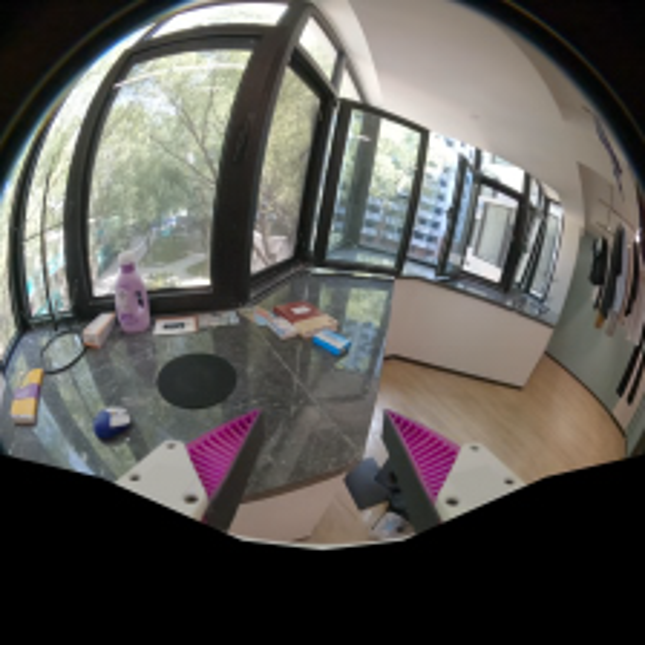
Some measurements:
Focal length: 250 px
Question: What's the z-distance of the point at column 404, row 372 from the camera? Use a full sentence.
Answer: The depth of the point at column 404, row 372 is 229.0 cm.

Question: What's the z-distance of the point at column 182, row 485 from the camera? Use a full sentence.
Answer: The depth of the point at column 182, row 485 is 6.6 cm.

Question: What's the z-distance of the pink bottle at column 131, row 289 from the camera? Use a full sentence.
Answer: The depth of the pink bottle at column 131, row 289 is 61.6 cm.

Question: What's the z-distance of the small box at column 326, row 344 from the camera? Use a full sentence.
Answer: The depth of the small box at column 326, row 344 is 79.5 cm.

